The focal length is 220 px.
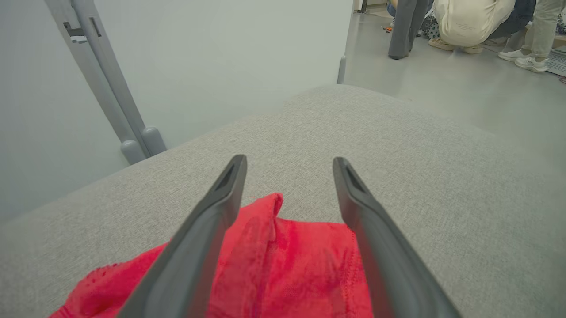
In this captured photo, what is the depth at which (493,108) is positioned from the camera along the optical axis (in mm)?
1295

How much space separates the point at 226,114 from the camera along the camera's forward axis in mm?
699

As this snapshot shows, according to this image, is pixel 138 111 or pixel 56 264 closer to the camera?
pixel 56 264

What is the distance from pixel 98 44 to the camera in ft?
1.315

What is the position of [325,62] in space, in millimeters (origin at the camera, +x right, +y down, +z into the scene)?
(195, -404, 962)

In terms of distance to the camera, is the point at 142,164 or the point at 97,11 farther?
the point at 97,11

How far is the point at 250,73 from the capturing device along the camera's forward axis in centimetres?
69.5

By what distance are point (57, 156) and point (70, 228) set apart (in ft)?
1.124

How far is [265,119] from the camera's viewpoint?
36.0 cm

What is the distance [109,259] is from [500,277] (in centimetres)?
31.9

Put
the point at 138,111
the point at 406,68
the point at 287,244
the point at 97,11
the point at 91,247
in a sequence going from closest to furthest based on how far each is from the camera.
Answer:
the point at 287,244 < the point at 91,247 < the point at 97,11 < the point at 138,111 < the point at 406,68

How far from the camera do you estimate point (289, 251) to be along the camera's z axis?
149 mm

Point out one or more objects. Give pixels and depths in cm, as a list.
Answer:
- red garment (283, 256): 14.6 cm

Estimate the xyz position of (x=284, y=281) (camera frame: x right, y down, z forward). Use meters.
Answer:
(0.002, 0.082, 0.136)

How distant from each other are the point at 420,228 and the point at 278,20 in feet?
2.313

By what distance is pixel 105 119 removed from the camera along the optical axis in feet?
1.491

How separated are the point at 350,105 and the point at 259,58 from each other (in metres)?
0.427

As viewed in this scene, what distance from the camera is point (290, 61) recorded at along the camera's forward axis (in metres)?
0.801
